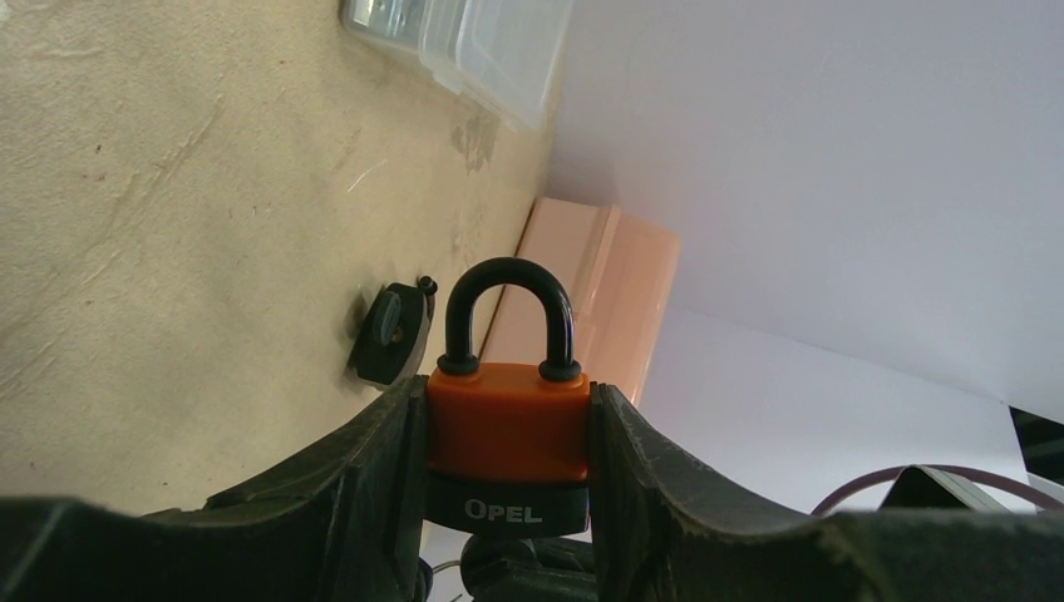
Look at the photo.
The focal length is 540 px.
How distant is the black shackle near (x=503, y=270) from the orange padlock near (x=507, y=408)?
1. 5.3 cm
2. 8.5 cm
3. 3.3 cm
3.
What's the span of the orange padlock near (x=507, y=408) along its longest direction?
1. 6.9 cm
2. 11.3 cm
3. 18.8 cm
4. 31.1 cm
1.
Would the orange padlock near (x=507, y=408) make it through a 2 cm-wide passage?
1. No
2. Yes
1.
